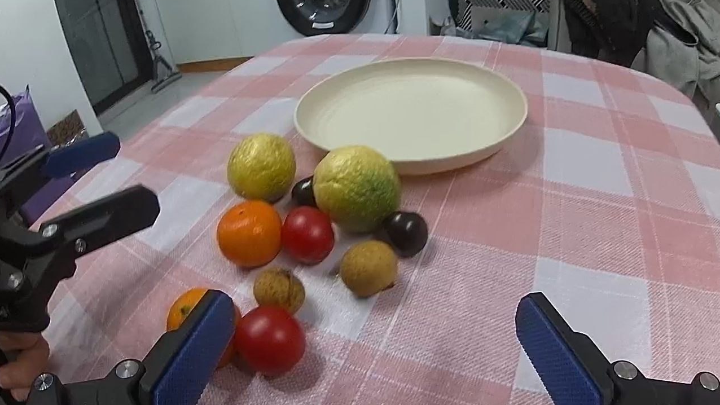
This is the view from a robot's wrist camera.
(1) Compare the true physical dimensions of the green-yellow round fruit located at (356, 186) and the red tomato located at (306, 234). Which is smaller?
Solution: red tomato
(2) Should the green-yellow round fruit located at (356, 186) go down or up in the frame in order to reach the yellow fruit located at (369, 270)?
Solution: down
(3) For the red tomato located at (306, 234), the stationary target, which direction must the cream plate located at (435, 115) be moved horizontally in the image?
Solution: left
